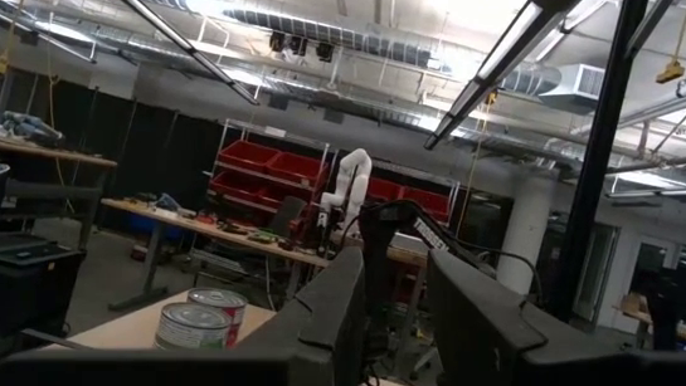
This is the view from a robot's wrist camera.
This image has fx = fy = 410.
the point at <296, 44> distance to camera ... 441.7 centimeters
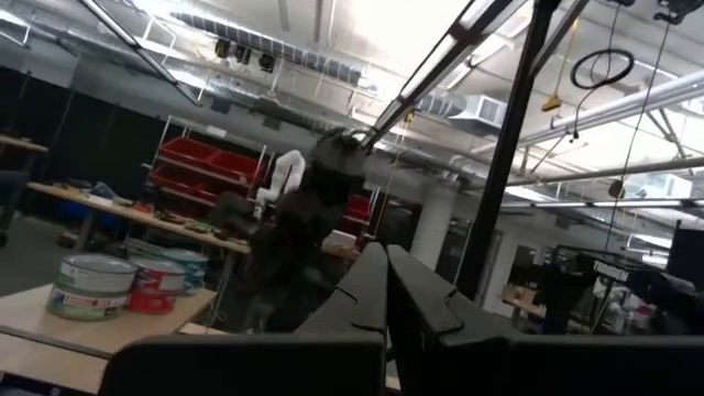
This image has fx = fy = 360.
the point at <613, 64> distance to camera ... 235.8 centimeters
